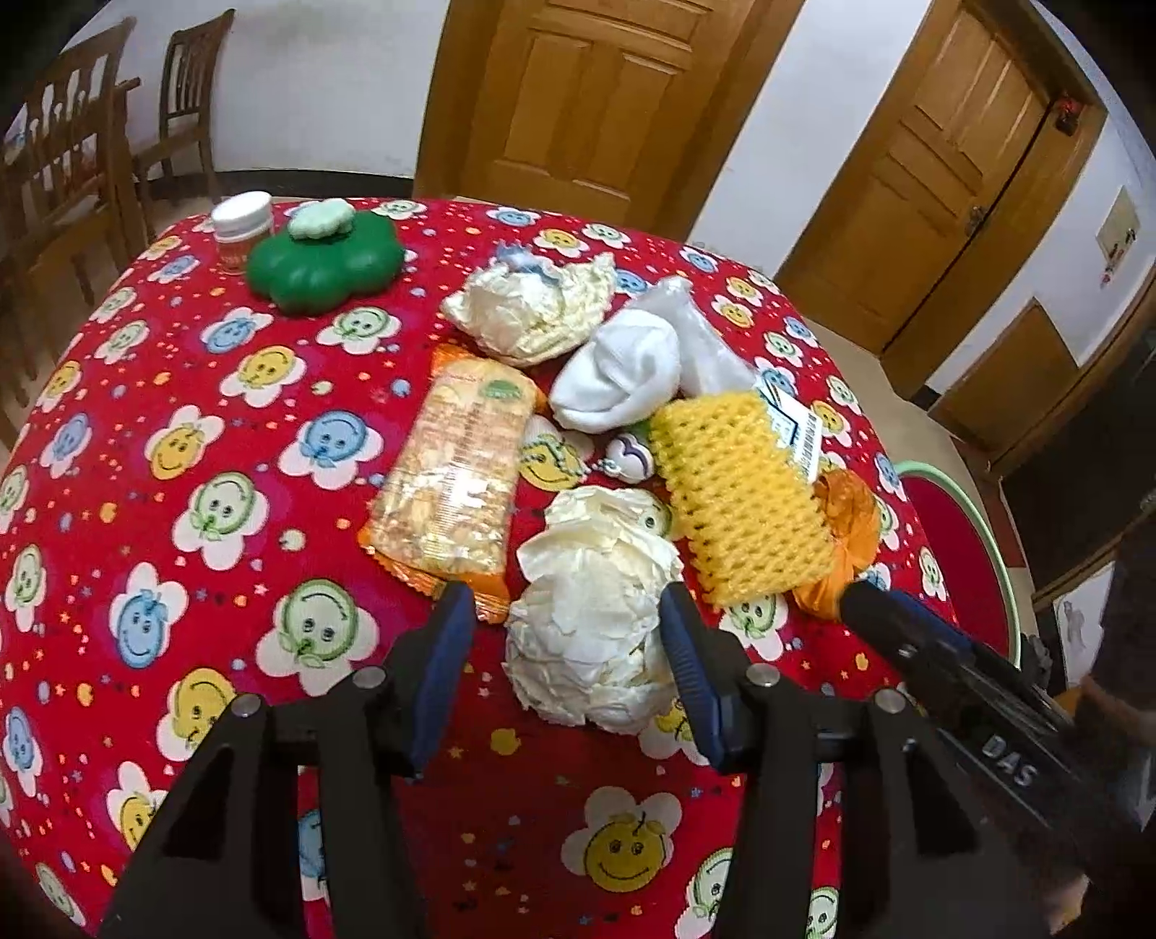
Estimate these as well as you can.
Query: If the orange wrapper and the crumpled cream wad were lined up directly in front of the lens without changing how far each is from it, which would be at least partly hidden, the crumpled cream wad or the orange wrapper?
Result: the orange wrapper
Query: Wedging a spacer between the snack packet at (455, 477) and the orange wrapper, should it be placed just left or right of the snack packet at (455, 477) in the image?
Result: right
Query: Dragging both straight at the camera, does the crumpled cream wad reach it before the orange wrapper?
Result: yes
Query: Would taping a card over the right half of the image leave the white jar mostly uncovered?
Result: yes
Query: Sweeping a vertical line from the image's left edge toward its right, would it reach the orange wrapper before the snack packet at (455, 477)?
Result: no
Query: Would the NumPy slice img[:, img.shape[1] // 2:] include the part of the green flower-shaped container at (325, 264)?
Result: no
